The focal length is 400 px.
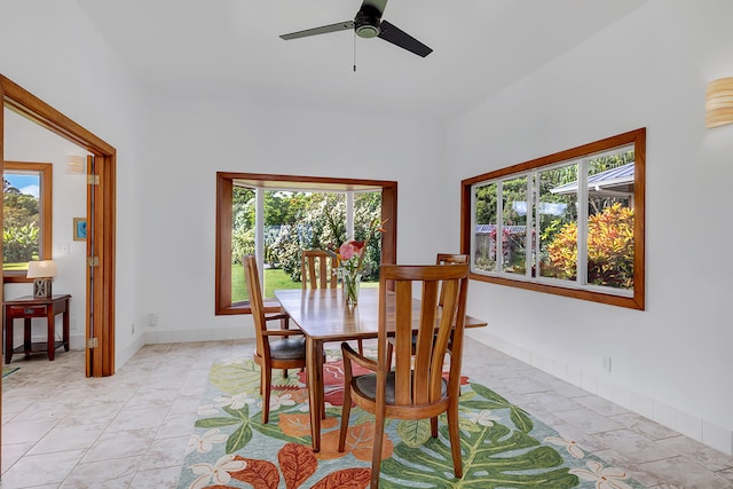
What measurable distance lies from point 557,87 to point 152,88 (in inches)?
163

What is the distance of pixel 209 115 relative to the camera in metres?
4.68

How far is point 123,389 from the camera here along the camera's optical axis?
319cm

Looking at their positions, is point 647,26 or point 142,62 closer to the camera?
point 647,26

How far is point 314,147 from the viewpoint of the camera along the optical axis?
5.02 m

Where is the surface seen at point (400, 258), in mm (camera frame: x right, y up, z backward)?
(458, -186, -5387)

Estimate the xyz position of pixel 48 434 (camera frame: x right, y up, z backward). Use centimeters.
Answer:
(-196, -117, -245)

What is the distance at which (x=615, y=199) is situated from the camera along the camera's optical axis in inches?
125

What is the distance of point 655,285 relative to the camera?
2.73 metres

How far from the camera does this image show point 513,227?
4.33 m

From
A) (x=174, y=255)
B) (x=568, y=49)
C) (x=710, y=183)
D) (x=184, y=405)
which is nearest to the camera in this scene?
(x=710, y=183)

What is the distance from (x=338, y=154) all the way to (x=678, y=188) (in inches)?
140

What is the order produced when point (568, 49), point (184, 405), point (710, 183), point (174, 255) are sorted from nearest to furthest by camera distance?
point (710, 183), point (184, 405), point (568, 49), point (174, 255)

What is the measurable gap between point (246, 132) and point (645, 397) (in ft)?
15.2

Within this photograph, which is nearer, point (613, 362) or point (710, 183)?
point (710, 183)

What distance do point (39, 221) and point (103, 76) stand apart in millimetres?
2028

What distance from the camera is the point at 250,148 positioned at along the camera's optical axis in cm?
480

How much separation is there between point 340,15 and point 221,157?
247cm

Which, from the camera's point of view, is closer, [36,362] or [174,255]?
[36,362]

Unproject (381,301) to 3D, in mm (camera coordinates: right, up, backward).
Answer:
(69, -254, -1764)

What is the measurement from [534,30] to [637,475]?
303 cm

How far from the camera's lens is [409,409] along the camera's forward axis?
1.91 meters

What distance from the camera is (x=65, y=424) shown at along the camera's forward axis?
102 inches
